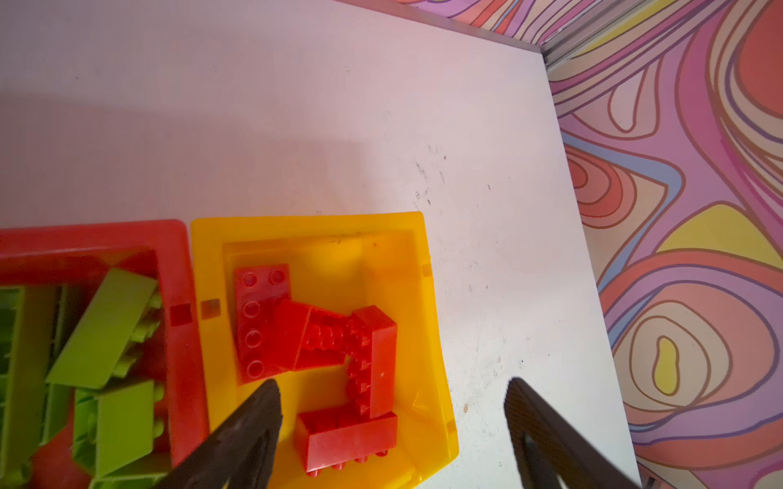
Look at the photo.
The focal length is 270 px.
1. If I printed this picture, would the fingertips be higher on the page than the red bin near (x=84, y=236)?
no
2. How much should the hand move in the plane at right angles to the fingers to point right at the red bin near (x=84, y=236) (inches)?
left: 4.1, up: 1.8
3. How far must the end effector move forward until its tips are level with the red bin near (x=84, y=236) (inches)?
1.0
